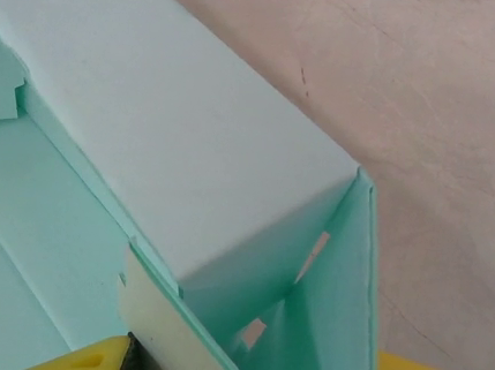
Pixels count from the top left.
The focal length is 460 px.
The left/right displacement of the paper box at x=100, y=127 relative to the tool tip is 2 centimeters to the left.
In the gripper's frame, the paper box at x=100, y=127 sits relative to its pointing line, up or down, at 5 centimeters up.
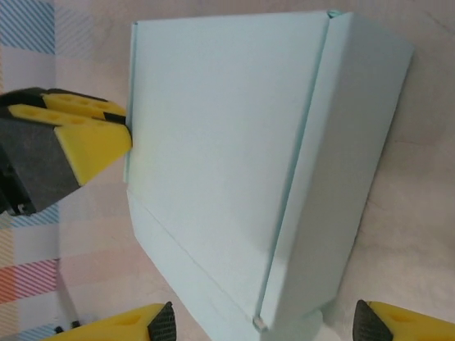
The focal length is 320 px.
In the gripper's frame, the box at x=261, y=114 sits relative to its pointing line, up or down, at 5 centimeters up.
